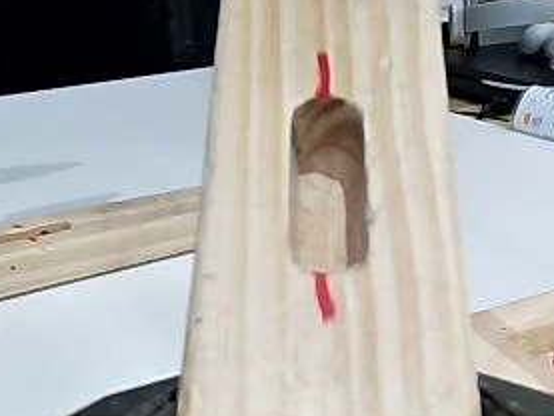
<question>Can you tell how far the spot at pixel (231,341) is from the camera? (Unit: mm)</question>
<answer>79 millimetres</answer>
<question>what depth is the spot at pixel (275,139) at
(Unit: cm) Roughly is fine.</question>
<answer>10 centimetres</answer>
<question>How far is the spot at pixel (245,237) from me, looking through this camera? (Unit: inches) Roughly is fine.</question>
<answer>4 inches</answer>
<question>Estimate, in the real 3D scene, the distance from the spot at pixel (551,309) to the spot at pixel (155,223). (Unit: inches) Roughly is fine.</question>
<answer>7 inches</answer>
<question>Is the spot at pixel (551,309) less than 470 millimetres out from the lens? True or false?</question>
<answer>True</answer>
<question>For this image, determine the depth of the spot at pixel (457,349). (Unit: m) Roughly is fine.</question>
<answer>0.08 metres</answer>
